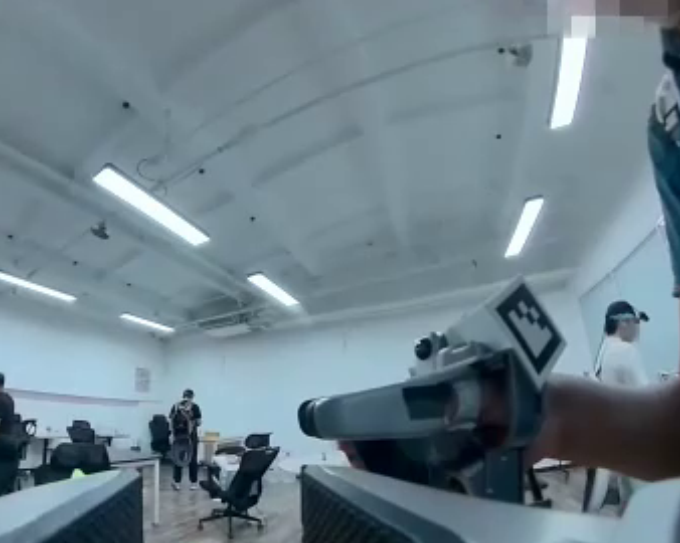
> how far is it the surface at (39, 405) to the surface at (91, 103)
5.08 m
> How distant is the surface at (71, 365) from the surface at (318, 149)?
5.67 m
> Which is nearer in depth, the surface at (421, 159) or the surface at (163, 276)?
the surface at (421, 159)
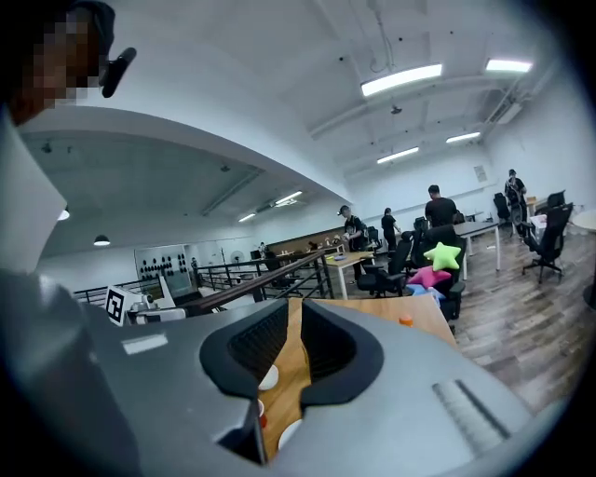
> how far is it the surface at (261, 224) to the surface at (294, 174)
4.81 m
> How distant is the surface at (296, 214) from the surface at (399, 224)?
4.35 m
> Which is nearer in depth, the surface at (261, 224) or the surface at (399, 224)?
the surface at (399, 224)
